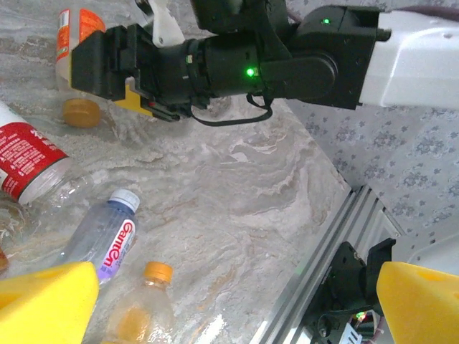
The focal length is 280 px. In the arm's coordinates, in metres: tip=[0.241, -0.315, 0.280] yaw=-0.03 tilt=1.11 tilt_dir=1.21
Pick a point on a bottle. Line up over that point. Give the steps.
Bottle: pixel (101, 241)
Where the gripper would land: (96, 324)
Offset right in the picture ≈ -0.021 m
Offset up in the picture ≈ 0.066 m
Picture right, in the arm's axes = (cos(yaw), sin(yaw)) = (cos(-0.03), sin(-0.03)) = (1.000, -0.030)
Picture up, in the arm's axes = (-sin(yaw), cos(yaw)) = (0.030, 1.000)
Move = offset right × picture right + offset up × picture up = -0.021 × (1.000, -0.030) + 0.066 × (0.030, 1.000) = (-0.019, 0.067) m
Goal = tip + move = (0.241, -0.315) + (-0.019, 0.067) = (0.222, -0.248) m
Length of the move = √((-0.019)² + 0.067²) = 0.070 m
Lined up before the move (within 0.02 m)? 0.070 ≥ 0.02, so no
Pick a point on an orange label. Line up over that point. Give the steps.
Orange label: pixel (91, 23)
Where the gripper would land: (96, 324)
Offset right in the picture ≈ -0.103 m
Offset up in the picture ≈ 0.333 m
Picture right, in the arm's axes = (cos(yaw), sin(yaw)) = (cos(-0.03), sin(-0.03)) = (1.000, -0.030)
Picture up, in the arm's axes = (-sin(yaw), cos(yaw)) = (0.030, 1.000)
Move = offset right × picture right + offset up × picture up = -0.103 × (1.000, -0.030) + 0.333 × (0.030, 1.000) = (-0.093, 0.336) m
Goal = tip + move = (0.241, -0.315) + (-0.093, 0.336) = (0.148, 0.021) m
Length of the move = √((-0.093)² + 0.336²) = 0.349 m
Lined up before the move (within 0.02 m)? 0.349 ≥ 0.02, so no
